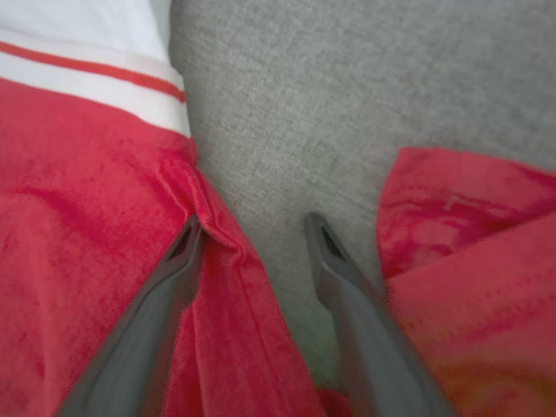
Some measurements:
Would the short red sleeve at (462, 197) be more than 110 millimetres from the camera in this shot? no
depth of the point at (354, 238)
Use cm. about 9.2 centimetres
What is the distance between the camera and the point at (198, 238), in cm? about 8.8 centimetres
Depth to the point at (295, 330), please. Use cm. about 10.1 centimetres
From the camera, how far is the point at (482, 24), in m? about 0.078 metres
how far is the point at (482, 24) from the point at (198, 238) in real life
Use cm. about 10.1 centimetres
